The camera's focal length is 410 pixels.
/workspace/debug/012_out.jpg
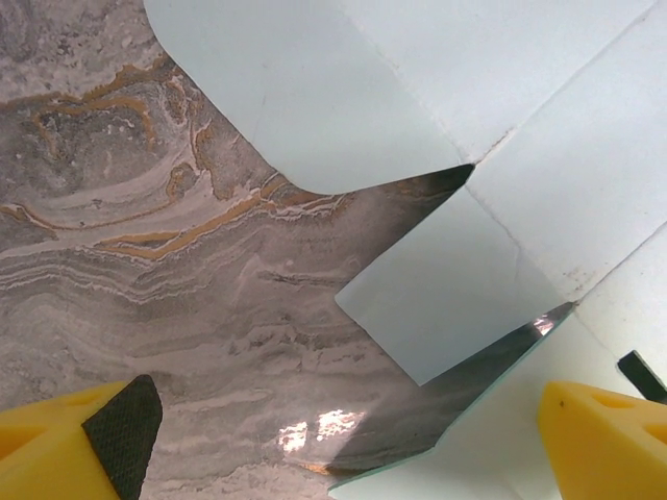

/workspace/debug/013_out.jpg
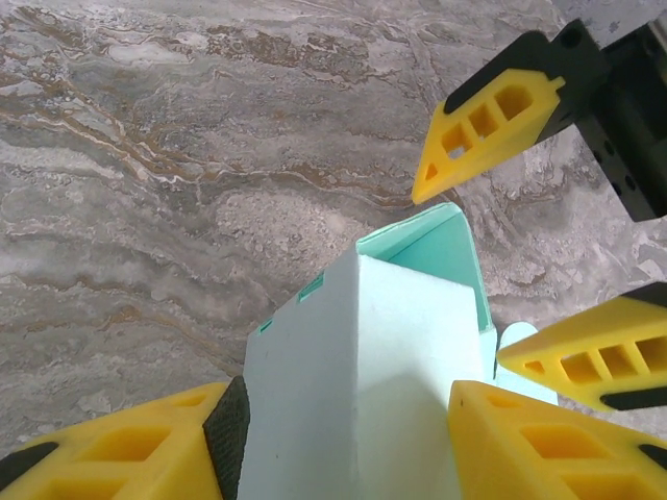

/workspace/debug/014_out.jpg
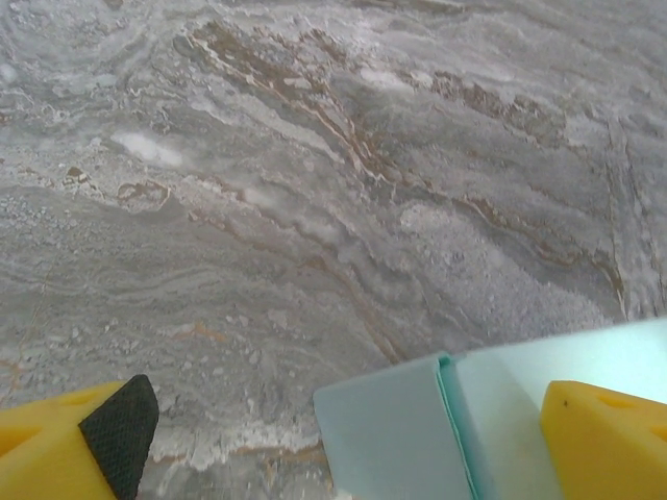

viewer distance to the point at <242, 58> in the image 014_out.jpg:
23.8 centimetres.
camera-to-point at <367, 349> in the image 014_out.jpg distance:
19.7 centimetres.
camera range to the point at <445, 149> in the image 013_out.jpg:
15.7 centimetres.
